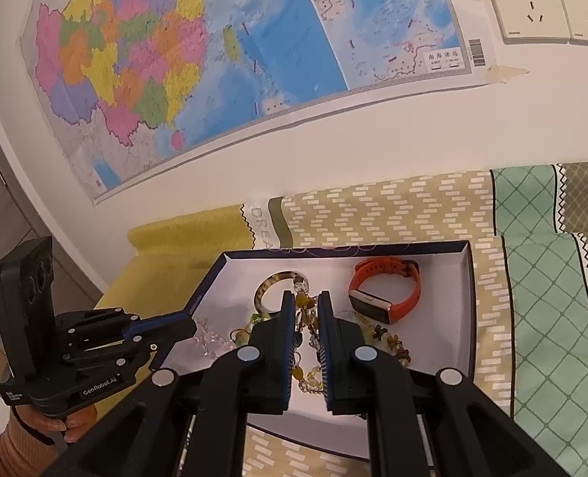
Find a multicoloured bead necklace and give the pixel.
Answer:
[306, 346]

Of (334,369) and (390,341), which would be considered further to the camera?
(390,341)

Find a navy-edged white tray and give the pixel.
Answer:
(451, 346)

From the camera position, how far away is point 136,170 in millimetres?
490

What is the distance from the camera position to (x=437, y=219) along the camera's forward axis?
0.966ft

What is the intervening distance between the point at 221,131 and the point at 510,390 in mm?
428

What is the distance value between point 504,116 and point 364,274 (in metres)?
0.228

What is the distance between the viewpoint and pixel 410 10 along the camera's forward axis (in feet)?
0.583

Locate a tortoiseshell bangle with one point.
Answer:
[267, 290]

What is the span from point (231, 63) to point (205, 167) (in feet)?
0.588

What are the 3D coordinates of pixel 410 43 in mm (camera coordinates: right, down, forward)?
(111, -189, 202)

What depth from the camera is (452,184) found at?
0.265 m

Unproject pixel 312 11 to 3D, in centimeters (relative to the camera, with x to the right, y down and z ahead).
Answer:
(1.6, -22.9, 21.1)

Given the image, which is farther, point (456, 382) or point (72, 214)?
point (72, 214)

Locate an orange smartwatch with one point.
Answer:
(385,294)

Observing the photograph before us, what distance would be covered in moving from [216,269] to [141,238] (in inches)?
14.65

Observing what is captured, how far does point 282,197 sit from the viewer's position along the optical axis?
0.385 m

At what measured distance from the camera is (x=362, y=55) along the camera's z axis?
9.03 inches

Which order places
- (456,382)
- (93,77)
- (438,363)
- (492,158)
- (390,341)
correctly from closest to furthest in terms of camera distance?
(456,382) → (438,363) → (390,341) → (492,158) → (93,77)

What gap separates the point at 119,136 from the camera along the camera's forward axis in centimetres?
44.0

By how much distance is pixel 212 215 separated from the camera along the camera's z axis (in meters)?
0.460
